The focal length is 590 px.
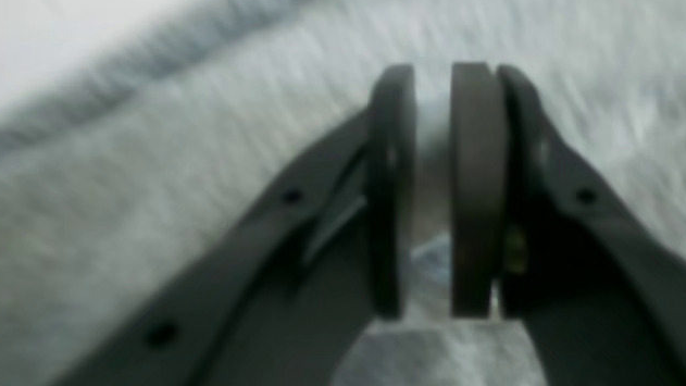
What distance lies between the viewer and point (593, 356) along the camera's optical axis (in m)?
0.07

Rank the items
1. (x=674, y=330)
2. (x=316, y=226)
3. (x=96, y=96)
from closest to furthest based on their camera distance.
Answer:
(x=674, y=330) < (x=316, y=226) < (x=96, y=96)

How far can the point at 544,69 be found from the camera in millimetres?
131

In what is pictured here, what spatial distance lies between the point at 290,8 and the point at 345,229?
8.4 cm

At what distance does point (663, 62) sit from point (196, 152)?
0.12 m

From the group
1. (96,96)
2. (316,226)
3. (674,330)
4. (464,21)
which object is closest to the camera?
(674,330)

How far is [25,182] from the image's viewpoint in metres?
0.19

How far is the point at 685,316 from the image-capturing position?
0.189 ft

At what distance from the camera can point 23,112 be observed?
18.7 centimetres

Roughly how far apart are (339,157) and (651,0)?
8.2 cm

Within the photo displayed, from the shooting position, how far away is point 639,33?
12.2 cm

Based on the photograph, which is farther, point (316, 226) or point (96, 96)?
point (96, 96)

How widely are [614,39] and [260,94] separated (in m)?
0.09

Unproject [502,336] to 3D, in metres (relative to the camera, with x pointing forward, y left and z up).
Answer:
(0.141, -0.039, -0.034)

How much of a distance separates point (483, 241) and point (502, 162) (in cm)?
1.3

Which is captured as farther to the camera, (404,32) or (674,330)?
(404,32)

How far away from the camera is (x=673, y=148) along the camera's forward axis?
0.12m

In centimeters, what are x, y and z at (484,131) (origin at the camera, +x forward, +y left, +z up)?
(9.4, -2.3, 1.0)

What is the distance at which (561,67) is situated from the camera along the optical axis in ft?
0.42

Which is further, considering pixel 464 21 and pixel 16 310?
pixel 16 310

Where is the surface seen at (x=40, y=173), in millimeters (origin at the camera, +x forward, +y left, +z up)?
(188, 85, 6)

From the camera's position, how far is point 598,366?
71 mm

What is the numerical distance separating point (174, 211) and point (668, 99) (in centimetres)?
13.0
